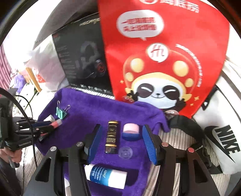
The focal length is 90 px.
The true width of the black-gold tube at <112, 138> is 29mm.
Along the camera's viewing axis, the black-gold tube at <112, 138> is 184mm out.
